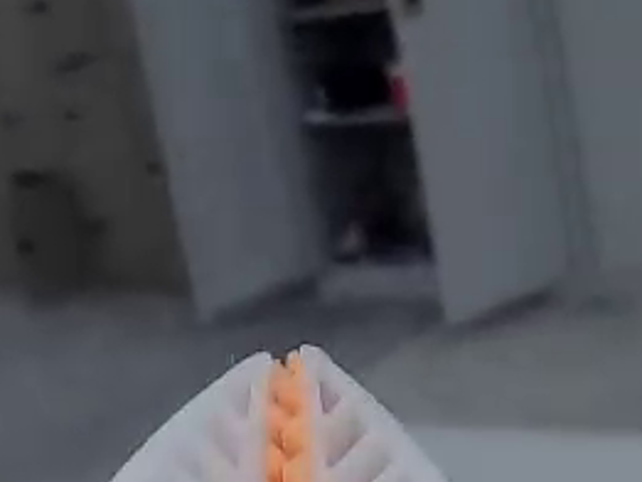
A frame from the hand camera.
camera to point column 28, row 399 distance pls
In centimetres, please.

approx. 420 cm

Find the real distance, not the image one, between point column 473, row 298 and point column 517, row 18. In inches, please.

approx. 32 in

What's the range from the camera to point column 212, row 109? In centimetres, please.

approx. 432 cm

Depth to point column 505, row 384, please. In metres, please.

approx. 3.49 m

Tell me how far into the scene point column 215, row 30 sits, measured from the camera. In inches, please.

approx. 169 in

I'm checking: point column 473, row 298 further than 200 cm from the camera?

yep

